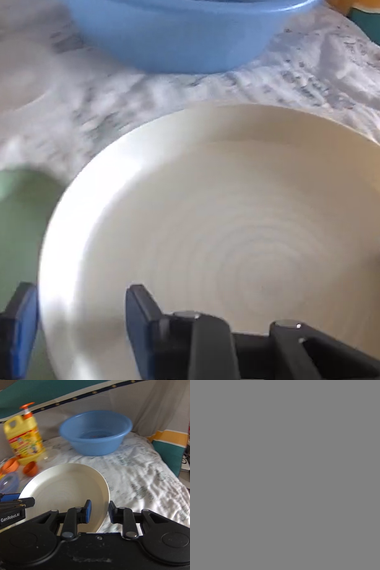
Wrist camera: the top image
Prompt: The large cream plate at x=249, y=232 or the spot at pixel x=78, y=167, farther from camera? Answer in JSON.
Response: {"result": "spot at pixel x=78, y=167"}

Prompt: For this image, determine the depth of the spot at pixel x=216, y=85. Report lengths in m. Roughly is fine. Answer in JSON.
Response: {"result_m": 0.38}

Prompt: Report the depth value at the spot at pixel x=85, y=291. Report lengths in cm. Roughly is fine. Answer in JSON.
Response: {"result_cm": 17}

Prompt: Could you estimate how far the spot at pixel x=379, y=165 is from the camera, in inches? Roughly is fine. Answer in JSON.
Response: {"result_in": 8}

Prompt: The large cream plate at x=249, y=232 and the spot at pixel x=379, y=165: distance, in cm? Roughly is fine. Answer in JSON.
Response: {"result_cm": 7}

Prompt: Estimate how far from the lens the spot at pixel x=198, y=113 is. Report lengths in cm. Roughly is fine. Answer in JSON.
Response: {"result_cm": 21}

